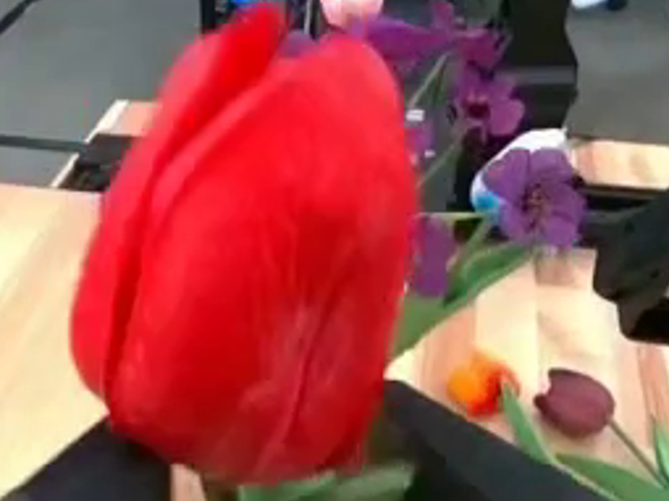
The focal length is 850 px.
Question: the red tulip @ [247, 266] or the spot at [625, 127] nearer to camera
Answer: The red tulip @ [247, 266].

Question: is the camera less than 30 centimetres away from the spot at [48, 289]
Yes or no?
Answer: No.

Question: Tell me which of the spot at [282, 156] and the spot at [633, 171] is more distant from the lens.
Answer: The spot at [633, 171].

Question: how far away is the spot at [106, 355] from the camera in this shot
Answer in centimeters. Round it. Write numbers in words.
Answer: Eight centimetres.

